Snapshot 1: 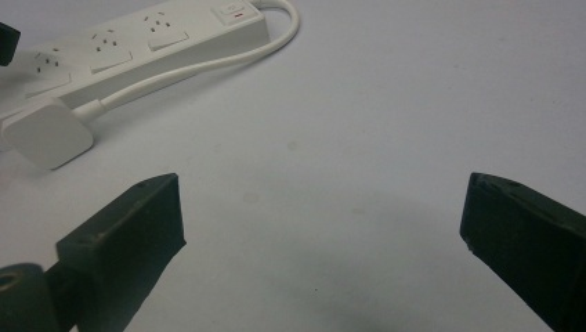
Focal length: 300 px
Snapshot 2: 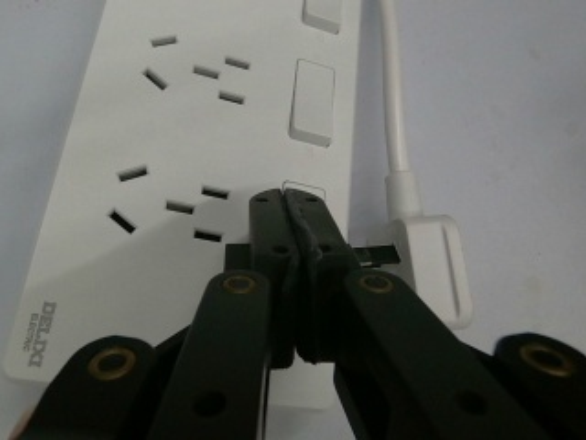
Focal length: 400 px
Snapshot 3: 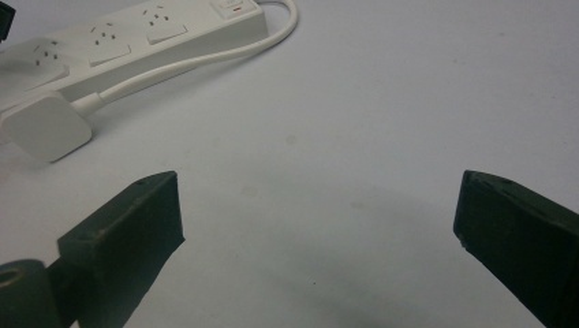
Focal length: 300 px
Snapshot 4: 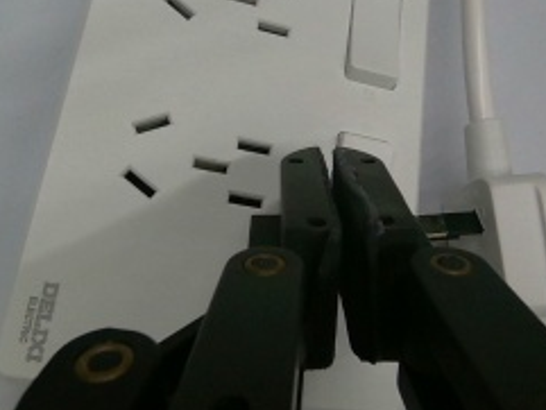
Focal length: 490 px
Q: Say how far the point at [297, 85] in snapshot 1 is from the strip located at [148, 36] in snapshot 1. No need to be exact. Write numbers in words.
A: five inches
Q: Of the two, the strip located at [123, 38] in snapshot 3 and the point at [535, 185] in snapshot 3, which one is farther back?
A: the strip located at [123, 38] in snapshot 3
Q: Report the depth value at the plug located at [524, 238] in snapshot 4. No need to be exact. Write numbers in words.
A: four inches
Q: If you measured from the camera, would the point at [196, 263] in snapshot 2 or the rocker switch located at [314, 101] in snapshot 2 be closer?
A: the point at [196, 263] in snapshot 2
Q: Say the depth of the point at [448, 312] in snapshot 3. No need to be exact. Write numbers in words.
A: five inches
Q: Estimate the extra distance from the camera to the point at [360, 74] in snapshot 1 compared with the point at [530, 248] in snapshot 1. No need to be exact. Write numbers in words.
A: six inches
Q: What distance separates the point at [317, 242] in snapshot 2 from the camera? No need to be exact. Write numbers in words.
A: three inches
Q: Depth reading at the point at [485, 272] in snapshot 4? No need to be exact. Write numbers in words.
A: three inches
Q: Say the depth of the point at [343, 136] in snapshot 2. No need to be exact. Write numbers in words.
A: five inches
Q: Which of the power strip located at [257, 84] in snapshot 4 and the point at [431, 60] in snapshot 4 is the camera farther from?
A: the point at [431, 60] in snapshot 4
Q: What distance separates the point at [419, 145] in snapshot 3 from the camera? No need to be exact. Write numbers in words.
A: seven inches
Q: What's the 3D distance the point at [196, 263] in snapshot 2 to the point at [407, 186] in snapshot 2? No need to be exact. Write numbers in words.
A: three inches
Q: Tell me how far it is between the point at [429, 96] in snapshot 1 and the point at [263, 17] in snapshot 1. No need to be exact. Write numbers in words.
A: six inches
